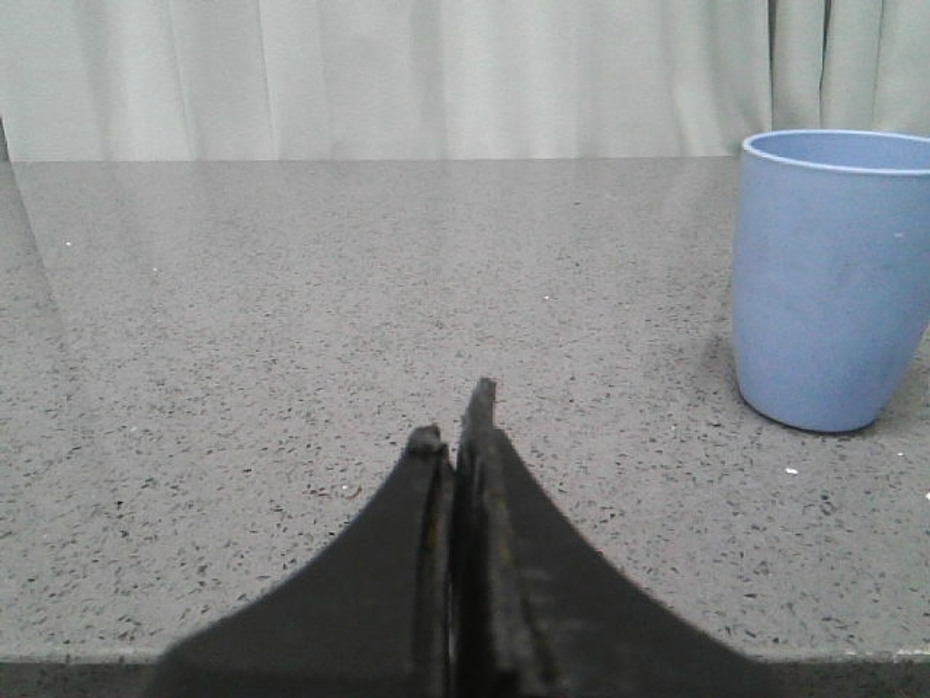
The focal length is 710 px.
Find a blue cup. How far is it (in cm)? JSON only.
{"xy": [831, 246], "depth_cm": 24.3}
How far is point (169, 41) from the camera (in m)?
0.720
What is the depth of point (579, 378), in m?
0.323
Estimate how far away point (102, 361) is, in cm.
34.6
